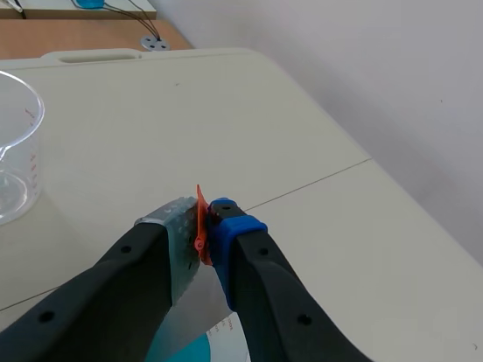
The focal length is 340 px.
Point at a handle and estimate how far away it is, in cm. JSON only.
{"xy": [116, 54], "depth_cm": 44.6}
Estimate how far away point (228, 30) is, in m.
0.803
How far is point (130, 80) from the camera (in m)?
0.406
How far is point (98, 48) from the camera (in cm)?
77.8
